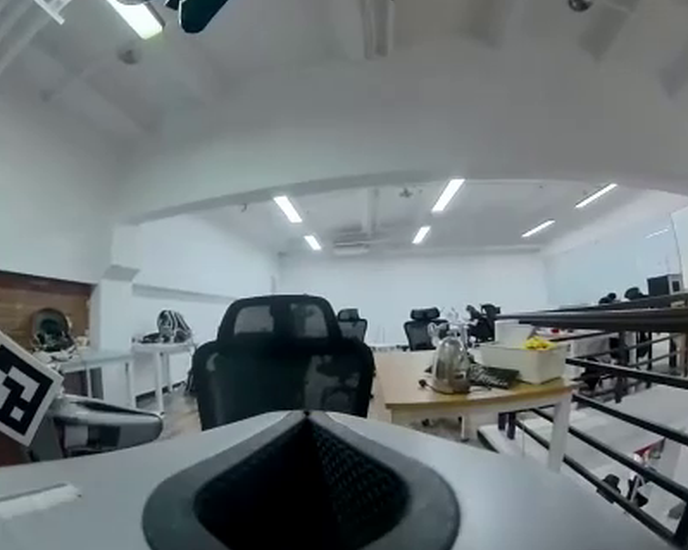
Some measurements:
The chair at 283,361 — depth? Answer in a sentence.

The estimated depth of the chair at 283,361 from the camera is 69.1 cm.

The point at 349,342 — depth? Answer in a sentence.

The estimated depth of the point at 349,342 from the camera is 73.3 cm.

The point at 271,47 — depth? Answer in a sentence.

The estimated depth of the point at 271,47 from the camera is 194.9 cm.

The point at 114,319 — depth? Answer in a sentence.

The estimated depth of the point at 114,319 from the camera is 215.0 cm.

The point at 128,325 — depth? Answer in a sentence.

The estimated depth of the point at 128,325 from the camera is 232.5 cm.

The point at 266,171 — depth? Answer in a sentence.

The estimated depth of the point at 266,171 from the camera is 210.3 cm.

